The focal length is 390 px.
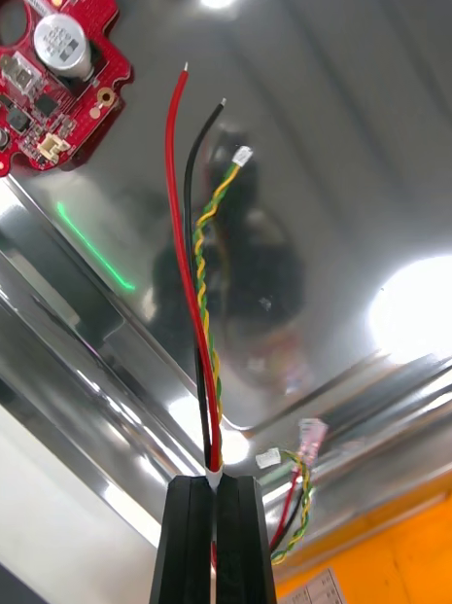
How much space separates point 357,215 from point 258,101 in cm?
5.9

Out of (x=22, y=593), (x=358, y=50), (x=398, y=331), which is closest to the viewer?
(x=358, y=50)

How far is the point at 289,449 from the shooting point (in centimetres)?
19.2

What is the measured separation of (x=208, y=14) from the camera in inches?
5.31

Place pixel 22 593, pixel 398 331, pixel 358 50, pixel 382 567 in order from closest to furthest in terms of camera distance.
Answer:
pixel 358 50
pixel 398 331
pixel 382 567
pixel 22 593

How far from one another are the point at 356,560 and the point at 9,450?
0.629 feet

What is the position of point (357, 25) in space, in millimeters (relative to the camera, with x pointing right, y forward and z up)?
(47, 136, 98)

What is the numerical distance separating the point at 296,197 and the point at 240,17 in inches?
2.63

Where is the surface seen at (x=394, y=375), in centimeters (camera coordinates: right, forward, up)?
(7.8, 17.9, -3.4)

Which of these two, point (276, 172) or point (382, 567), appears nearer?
point (276, 172)

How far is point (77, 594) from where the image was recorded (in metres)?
0.233

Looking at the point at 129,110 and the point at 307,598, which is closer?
the point at 129,110

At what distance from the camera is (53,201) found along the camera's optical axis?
0.512ft

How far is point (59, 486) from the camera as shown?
20.7cm

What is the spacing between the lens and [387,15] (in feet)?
0.441

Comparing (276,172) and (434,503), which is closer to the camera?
(276,172)

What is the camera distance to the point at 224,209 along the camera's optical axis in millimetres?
156

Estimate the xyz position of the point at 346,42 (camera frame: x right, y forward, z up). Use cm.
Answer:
(4.3, 13.7, 9.3)

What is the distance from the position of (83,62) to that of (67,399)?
141mm

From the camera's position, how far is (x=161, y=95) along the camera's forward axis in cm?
14.4

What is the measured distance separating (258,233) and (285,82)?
57mm

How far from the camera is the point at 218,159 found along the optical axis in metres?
0.151

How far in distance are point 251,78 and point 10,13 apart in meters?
0.087
